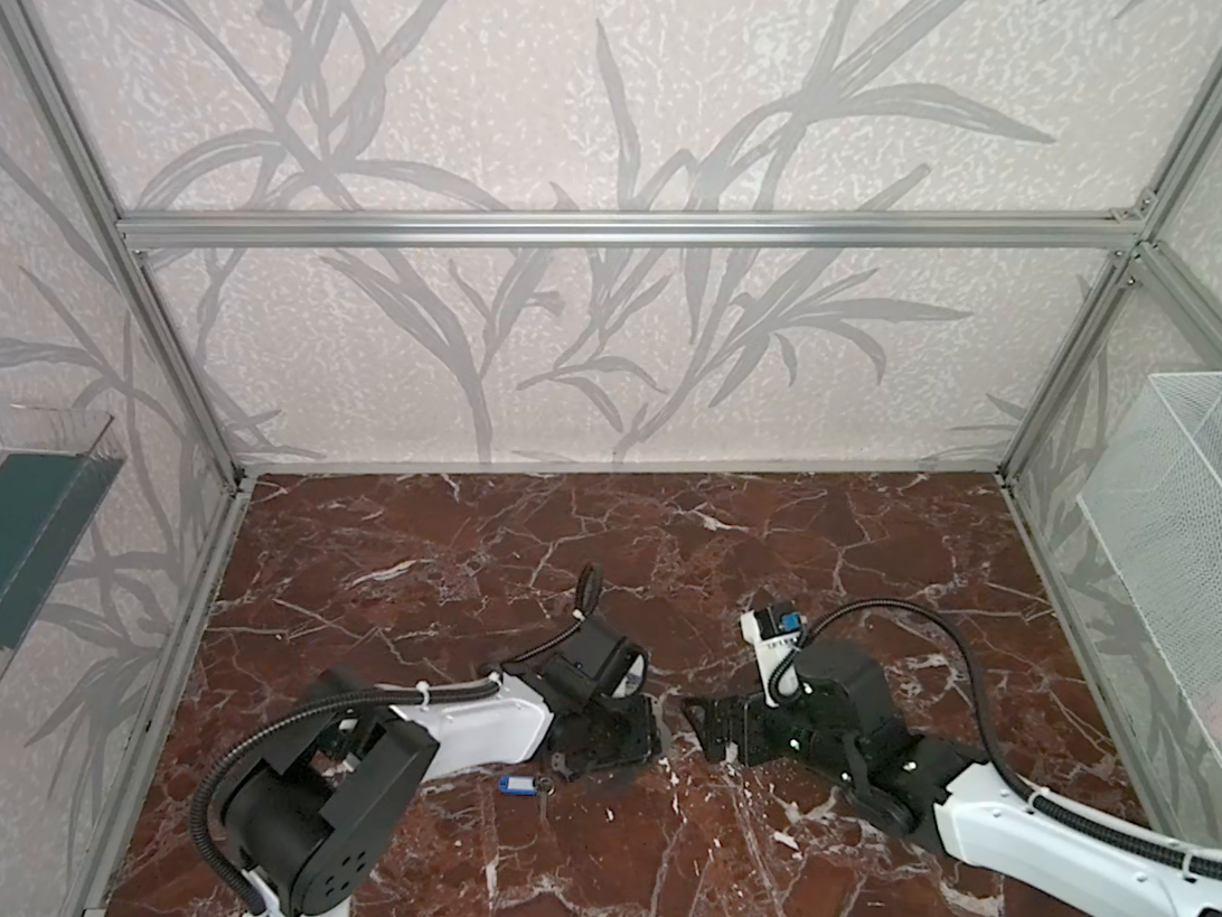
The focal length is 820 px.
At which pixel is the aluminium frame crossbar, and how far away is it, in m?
(1080, 232), 0.973 m
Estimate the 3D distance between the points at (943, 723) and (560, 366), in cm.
67.5
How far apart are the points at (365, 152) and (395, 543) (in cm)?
49.4
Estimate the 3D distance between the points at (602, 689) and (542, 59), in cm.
64.5
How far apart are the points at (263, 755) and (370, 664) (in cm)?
51.8
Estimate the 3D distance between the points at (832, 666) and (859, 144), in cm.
61.2
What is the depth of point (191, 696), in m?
0.998
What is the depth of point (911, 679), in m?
1.014
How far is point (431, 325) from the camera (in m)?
1.096
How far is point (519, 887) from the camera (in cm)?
85.4
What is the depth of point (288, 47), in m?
0.841
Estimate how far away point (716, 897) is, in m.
0.846
